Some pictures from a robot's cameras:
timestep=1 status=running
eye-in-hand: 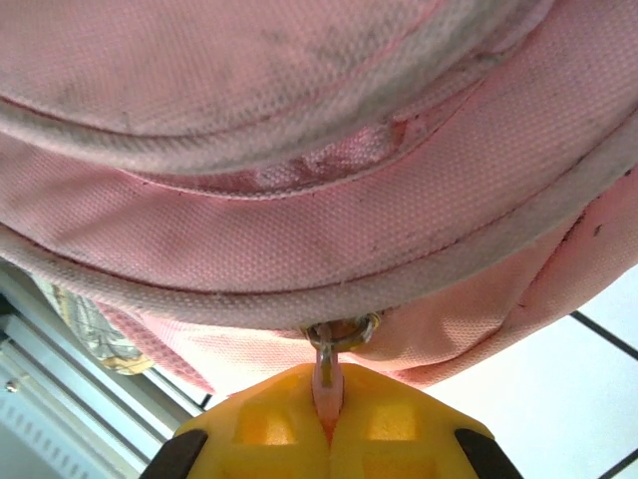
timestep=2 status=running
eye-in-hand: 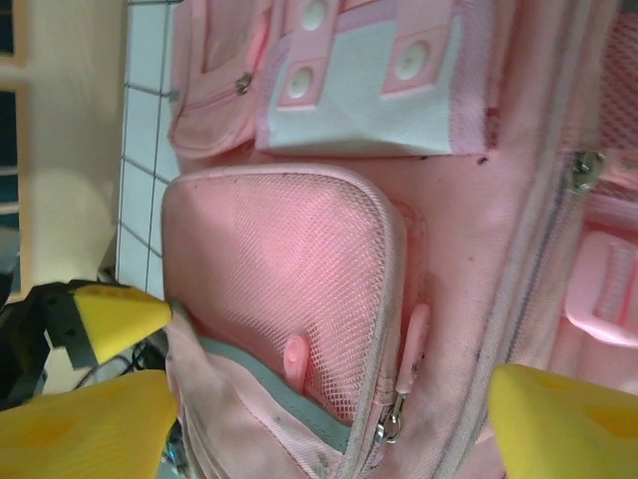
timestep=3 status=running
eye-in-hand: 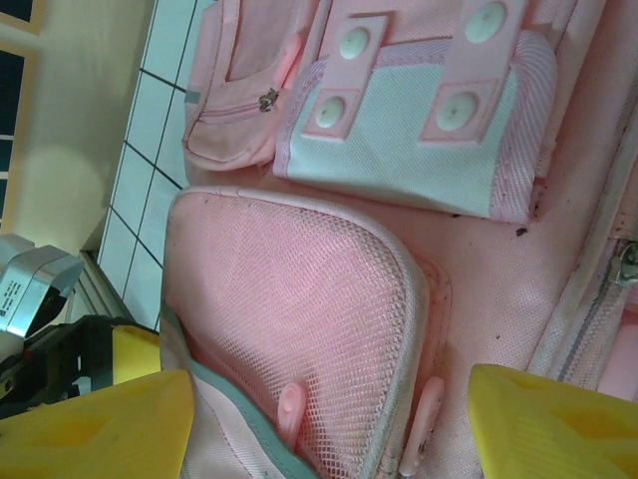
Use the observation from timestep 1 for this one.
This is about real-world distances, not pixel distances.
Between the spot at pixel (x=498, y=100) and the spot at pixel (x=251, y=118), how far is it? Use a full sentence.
The spot at pixel (x=251, y=118) and the spot at pixel (x=498, y=100) sit about 0.038m from each other.
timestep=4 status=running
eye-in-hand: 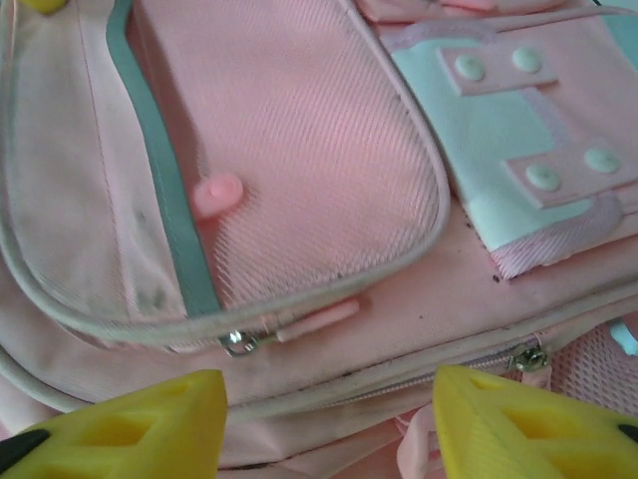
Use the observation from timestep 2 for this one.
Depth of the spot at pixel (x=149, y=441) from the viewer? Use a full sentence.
The range from the camera to the spot at pixel (x=149, y=441) is 0.084m.
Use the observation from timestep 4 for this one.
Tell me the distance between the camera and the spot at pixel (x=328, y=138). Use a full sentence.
The distance between the lens and the spot at pixel (x=328, y=138) is 0.153m.
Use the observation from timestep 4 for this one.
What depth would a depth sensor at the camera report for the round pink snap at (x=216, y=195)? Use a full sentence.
The estimated depth of the round pink snap at (x=216, y=195) from the camera is 0.137m.
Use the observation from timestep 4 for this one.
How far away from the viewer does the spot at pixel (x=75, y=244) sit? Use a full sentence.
The camera is separated from the spot at pixel (x=75, y=244) by 0.129m.
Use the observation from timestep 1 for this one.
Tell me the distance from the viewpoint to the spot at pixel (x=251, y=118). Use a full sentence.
As far as I can tell, the spot at pixel (x=251, y=118) is 0.057m from the camera.
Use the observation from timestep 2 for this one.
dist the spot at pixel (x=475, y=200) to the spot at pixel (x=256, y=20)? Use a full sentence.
In the real scene, the spot at pixel (x=475, y=200) and the spot at pixel (x=256, y=20) are separated by 0.167m, point to point.
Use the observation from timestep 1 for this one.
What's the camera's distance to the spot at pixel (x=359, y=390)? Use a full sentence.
The image puts the spot at pixel (x=359, y=390) at a depth of 0.076m.
